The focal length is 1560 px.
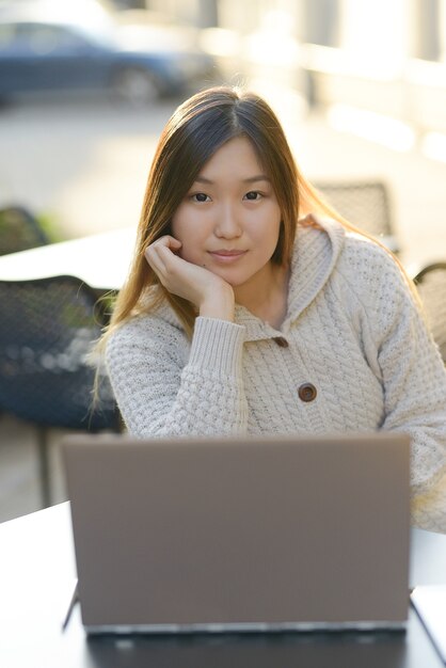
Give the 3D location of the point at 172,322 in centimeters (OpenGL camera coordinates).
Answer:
(-8, 2, -254)

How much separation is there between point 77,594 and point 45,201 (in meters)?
10.0

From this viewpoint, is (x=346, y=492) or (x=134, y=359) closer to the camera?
(x=346, y=492)

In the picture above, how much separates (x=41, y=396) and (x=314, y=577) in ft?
8.94

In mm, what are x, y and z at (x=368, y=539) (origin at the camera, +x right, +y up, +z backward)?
(155, -219, -1664)

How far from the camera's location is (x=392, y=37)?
50.5 ft

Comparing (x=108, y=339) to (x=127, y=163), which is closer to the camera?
(x=108, y=339)

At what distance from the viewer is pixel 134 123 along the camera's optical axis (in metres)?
18.0

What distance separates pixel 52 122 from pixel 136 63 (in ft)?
5.33

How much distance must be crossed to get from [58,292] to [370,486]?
2.50 m

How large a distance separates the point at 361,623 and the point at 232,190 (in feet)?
2.78

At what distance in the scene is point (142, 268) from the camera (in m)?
2.60

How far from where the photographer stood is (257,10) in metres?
21.0

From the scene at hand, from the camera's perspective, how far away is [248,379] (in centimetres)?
253

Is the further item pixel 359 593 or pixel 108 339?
pixel 108 339

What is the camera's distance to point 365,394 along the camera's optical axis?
8.44ft

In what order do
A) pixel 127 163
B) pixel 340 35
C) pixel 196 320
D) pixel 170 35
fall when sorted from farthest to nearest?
pixel 170 35 → pixel 340 35 → pixel 127 163 → pixel 196 320

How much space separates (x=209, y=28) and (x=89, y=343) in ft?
64.9

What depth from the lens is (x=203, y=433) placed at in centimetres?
232

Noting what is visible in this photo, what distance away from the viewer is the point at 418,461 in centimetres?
243

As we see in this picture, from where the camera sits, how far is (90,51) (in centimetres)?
1956

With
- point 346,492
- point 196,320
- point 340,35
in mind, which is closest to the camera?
point 346,492

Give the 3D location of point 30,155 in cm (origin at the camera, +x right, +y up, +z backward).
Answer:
(-185, 172, -1499)
